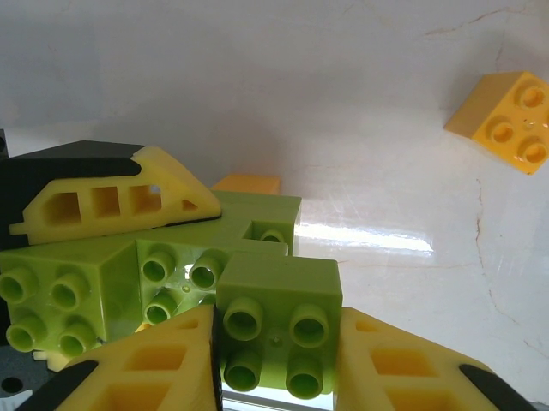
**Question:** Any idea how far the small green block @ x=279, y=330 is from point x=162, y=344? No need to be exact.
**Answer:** About 3cm

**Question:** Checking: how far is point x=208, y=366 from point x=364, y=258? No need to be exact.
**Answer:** About 16cm

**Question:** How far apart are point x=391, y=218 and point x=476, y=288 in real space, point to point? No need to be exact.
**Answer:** About 7cm

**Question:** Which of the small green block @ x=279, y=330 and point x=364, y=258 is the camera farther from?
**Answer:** Point x=364, y=258

